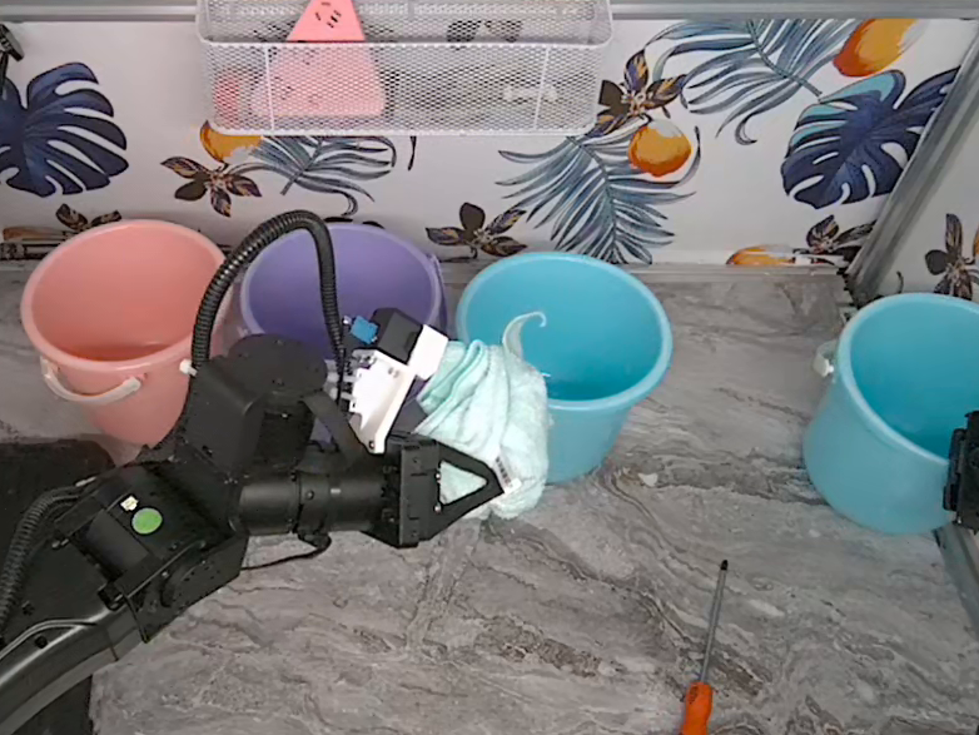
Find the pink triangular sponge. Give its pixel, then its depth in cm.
(323, 68), 92.4 cm
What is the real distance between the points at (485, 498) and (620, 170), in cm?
65.6
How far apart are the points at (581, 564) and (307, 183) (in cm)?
56.9
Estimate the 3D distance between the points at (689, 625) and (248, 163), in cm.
72.2
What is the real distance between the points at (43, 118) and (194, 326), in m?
0.720
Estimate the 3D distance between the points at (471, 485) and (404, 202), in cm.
63.9
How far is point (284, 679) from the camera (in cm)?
90.1
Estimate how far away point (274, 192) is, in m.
1.191
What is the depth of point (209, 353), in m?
0.507
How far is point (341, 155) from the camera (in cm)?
113.4
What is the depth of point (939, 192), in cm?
112.1
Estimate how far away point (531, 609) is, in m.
0.945
